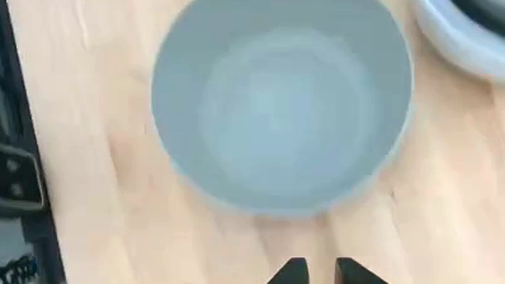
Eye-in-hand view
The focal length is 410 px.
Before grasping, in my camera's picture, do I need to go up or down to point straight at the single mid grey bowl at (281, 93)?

up

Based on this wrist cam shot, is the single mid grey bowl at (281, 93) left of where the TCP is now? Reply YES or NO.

YES

